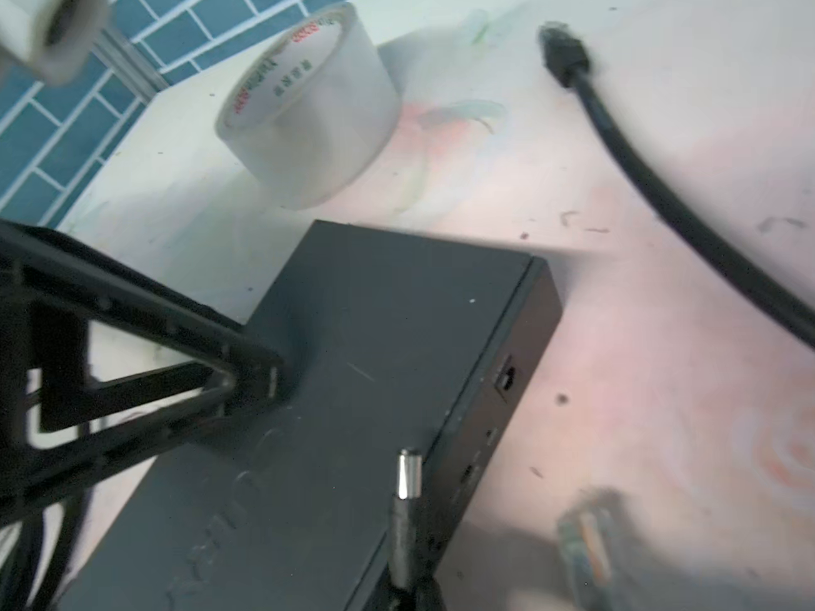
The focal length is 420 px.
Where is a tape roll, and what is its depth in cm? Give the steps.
Pixel: (312, 102)
Edge pixels: (247, 169), (378, 55)
Size in pixels = √((378 − 247)² + (169 − 55)²) = 174 px
Real size ≈ 8.5 cm
Depth = focal length × real size ÷ size in pixels = 420 × 8.5 ÷ 174 = 20.5 cm
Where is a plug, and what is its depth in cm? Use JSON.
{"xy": [409, 480], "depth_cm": 8.7}
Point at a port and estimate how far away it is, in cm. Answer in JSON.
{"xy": [509, 377], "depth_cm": 11.4}
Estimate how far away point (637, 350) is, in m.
0.11
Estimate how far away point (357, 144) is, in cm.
21.4
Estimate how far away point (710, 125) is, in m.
0.13
